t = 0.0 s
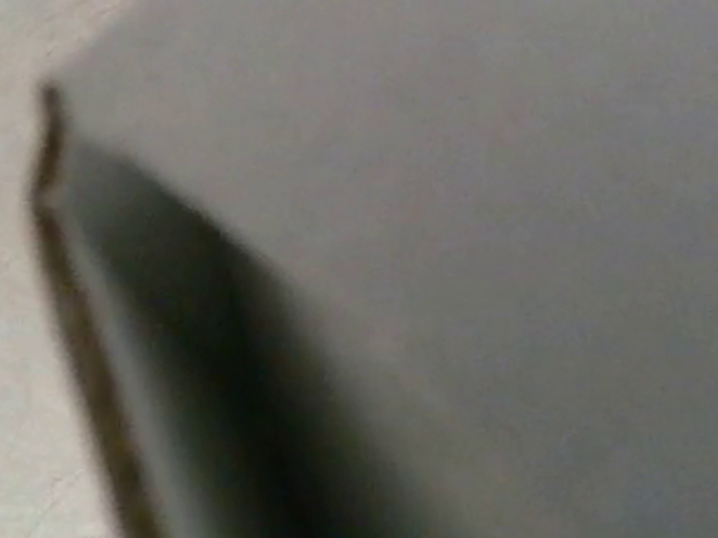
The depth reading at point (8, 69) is 23 centimeters.
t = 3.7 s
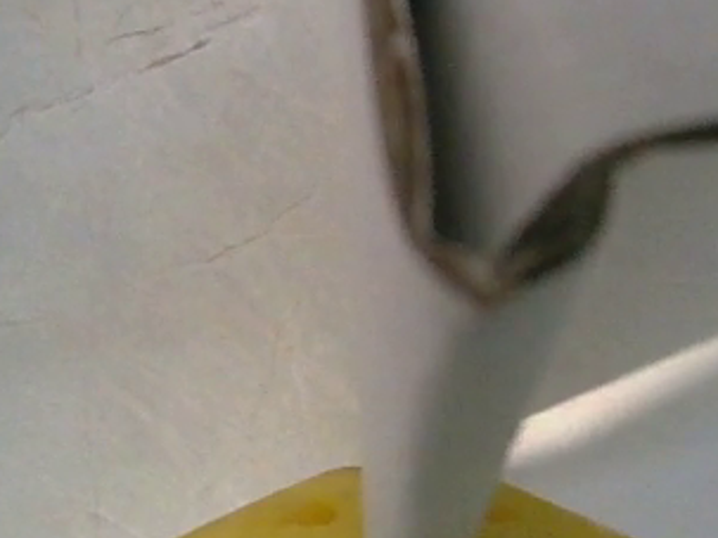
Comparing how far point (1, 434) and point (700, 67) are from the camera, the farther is point (1, 434).
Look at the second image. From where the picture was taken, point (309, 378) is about 13 centimeters away.
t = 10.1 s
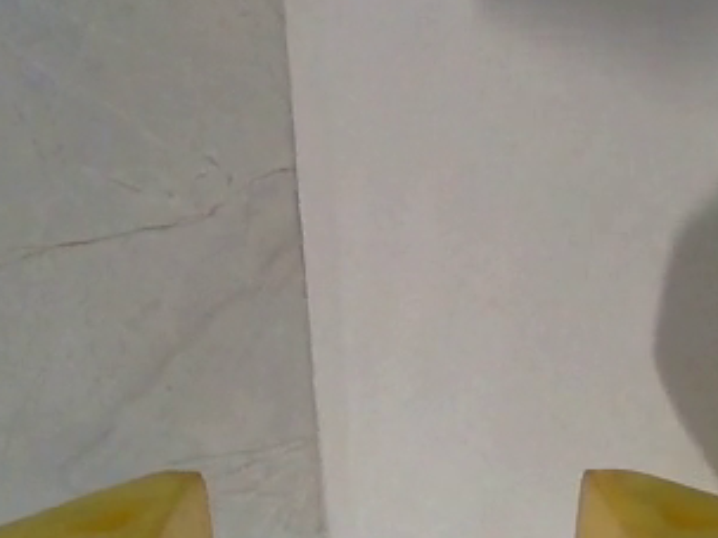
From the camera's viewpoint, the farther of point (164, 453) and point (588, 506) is point (164, 453).
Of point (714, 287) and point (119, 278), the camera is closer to point (714, 287).
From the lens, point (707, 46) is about 8 centimeters away.
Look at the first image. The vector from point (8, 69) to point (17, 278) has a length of 5 centimeters.
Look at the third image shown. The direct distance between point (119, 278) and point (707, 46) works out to 13 centimeters.
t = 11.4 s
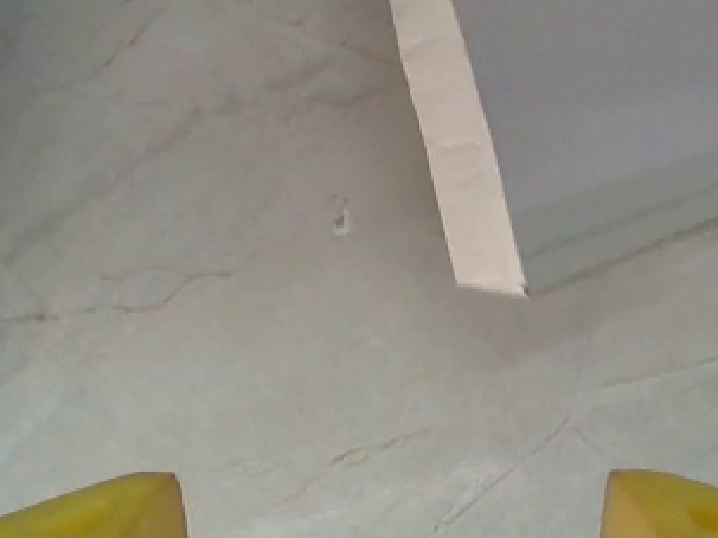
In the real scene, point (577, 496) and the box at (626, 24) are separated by 16 centimeters, point to point.
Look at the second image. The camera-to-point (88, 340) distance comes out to 13 centimeters.
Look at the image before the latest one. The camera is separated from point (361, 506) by 19 centimeters.
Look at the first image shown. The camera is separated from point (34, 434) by 24 centimeters.
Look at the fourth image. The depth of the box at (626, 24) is 29 centimeters.
